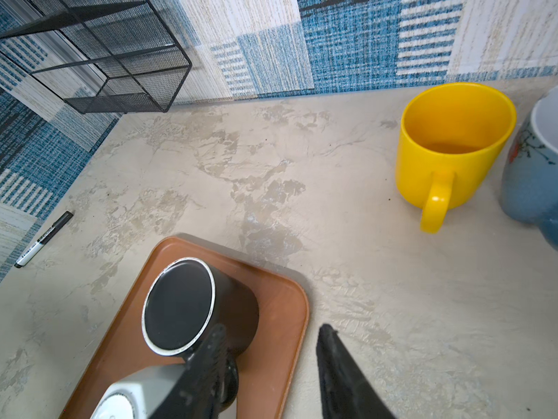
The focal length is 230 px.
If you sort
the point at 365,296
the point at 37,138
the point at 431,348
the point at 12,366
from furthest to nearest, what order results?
the point at 37,138 → the point at 12,366 → the point at 365,296 → the point at 431,348

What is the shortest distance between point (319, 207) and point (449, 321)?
0.175m

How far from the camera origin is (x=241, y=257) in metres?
0.328

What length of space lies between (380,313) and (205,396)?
221mm

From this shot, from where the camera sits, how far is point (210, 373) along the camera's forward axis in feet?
0.233

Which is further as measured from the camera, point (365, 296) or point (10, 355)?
point (10, 355)

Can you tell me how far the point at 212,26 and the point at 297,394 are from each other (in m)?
0.539

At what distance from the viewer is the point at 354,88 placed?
43.0 cm

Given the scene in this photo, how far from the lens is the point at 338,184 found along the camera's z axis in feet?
1.085

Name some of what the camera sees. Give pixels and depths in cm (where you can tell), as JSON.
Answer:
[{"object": "yellow mug", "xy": [447, 145]}, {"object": "black mug", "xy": [180, 305], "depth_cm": 21.2}]

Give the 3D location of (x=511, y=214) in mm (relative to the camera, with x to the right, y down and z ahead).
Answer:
(229, 4, 241)

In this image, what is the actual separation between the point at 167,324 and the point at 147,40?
0.544 m

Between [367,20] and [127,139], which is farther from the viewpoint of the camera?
[127,139]

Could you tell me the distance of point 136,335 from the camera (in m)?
0.323

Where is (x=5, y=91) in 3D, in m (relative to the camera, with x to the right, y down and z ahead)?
(-0.634, -0.255, 0.519)

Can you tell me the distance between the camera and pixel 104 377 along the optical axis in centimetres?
31.1

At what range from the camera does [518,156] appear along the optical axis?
0.197 m

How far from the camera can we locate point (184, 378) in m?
0.066
